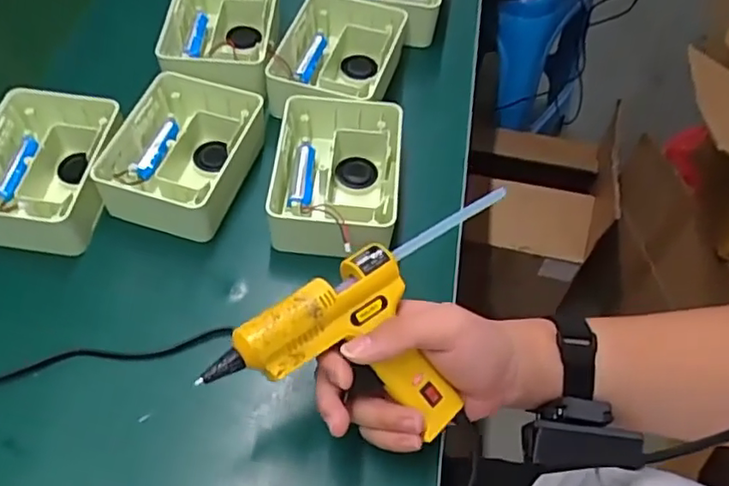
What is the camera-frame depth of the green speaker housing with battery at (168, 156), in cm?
53.9
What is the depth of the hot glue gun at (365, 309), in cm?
40.1
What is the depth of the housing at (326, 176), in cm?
53.2
